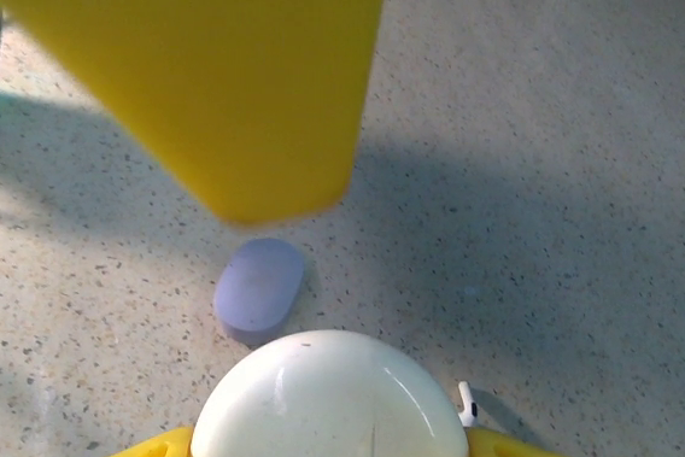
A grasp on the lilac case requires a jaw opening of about 41 millimeters.
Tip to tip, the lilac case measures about 59 millimeters.
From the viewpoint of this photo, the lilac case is 245 millimeters away.
